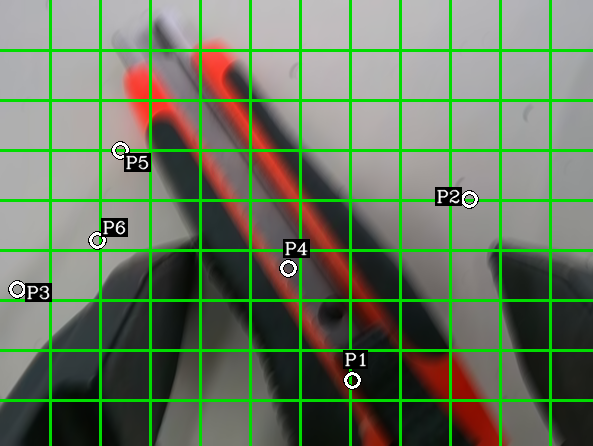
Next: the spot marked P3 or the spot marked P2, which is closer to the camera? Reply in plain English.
Comparing the spot marked P3 and the spot marked P2, the smaller distance from the camera belongs to the spot marked P3.

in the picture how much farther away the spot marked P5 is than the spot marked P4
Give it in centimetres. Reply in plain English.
The camera's distance to the spot marked P5 is greater than its distance to the spot marked P4 by 2.0 centimeters.

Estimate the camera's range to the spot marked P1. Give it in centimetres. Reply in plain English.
The range from the camera to the spot marked P1 is 7.7 centimeters.

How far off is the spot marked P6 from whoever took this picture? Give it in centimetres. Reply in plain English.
The range from the camera to the spot marked P6 is 10.1 centimeters.

